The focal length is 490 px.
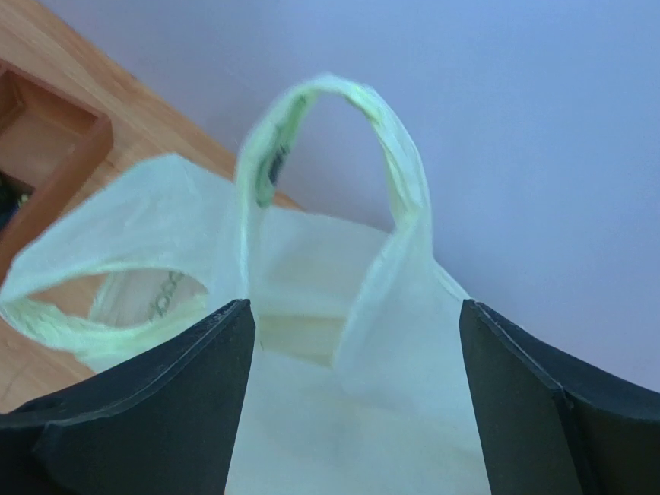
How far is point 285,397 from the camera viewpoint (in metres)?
0.410

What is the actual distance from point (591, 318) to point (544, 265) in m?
0.070

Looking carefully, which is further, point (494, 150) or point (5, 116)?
point (5, 116)

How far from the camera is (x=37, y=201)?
399 millimetres

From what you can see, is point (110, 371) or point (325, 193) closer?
point (110, 371)

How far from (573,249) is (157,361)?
1.190ft

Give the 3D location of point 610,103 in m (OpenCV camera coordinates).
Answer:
(0.174, -0.089, 0.292)

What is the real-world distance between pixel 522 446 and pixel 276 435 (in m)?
0.344

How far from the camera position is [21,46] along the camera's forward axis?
0.492 m

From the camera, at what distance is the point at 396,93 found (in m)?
0.375

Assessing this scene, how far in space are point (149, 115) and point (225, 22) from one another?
142 millimetres

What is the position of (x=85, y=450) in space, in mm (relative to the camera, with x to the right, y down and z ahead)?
(-31, 26, 63)

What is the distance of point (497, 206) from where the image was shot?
39.2 cm

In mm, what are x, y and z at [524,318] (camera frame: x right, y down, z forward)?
(190, 69, 465)

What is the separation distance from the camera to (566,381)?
81mm

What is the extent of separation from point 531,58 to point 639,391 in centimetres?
28.0

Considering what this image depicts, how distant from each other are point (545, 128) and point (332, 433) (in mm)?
293

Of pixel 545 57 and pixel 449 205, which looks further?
pixel 449 205

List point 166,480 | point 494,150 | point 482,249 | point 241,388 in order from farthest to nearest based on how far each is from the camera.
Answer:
point 482,249 → point 494,150 → point 241,388 → point 166,480

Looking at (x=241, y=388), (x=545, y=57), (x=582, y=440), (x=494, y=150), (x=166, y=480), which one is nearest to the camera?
(x=582, y=440)

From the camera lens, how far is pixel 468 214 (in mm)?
415

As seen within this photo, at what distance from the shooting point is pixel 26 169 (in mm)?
434

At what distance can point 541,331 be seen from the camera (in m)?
0.467
